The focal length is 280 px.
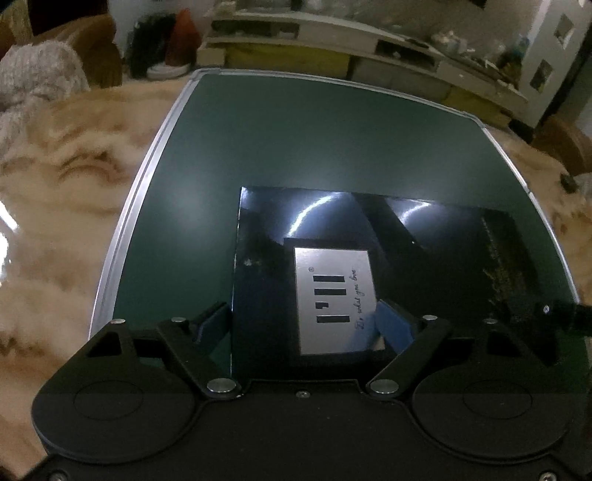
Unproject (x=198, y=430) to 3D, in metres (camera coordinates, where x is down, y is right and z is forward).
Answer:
(0.039, -0.022, 0.044)

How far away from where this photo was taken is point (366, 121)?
0.348m

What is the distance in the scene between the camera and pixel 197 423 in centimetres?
4.6

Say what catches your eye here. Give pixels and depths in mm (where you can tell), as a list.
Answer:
- marbled beige table (56, 222)
- silver label (335, 300): 148 mm
- dark green board (296, 141): 297 mm
- flat glossy black box (374, 258): 168 mm

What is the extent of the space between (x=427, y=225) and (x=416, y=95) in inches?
68.92

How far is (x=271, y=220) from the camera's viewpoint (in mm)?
170

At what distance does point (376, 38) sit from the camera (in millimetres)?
1242

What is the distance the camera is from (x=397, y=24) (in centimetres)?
132.7

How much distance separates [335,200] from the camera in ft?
0.618

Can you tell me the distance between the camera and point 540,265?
26.3 centimetres

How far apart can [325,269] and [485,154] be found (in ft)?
1.318

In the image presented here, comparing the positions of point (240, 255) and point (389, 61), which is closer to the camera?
point (240, 255)

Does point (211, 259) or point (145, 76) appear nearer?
point (211, 259)

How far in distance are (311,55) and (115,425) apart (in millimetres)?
1681

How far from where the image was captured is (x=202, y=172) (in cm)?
24.9

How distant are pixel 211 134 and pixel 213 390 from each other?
11.18 inches

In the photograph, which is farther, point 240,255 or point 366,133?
point 366,133

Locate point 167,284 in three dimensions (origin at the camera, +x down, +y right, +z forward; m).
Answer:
(0.033, -0.099, 0.184)
